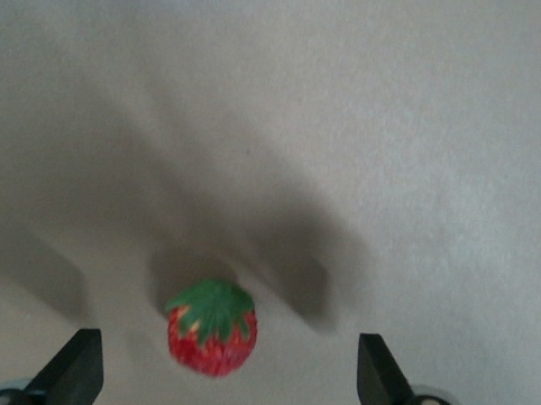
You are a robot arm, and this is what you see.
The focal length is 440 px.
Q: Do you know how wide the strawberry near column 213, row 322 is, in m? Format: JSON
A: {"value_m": 0.029}
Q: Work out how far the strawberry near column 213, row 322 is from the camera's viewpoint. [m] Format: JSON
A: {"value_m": 0.139}
